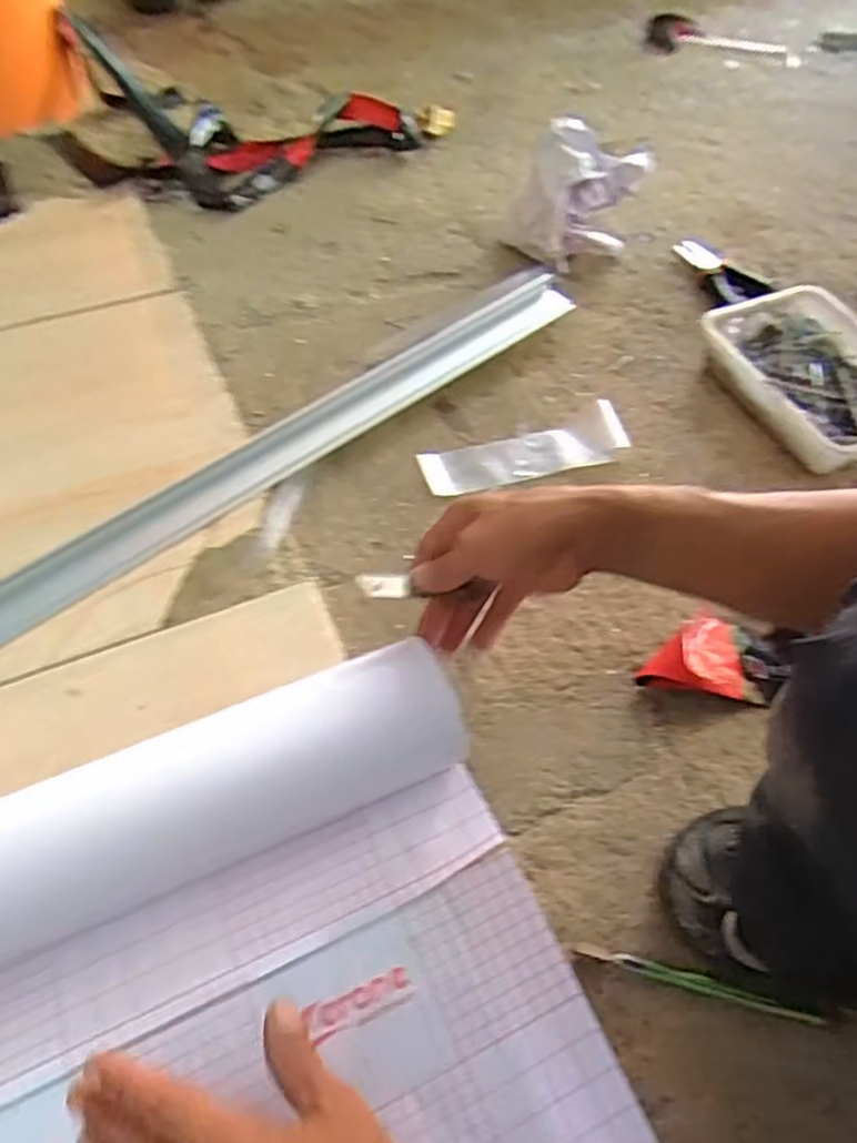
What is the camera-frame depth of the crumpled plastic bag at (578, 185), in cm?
90.2
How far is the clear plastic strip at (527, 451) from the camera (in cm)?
72.7
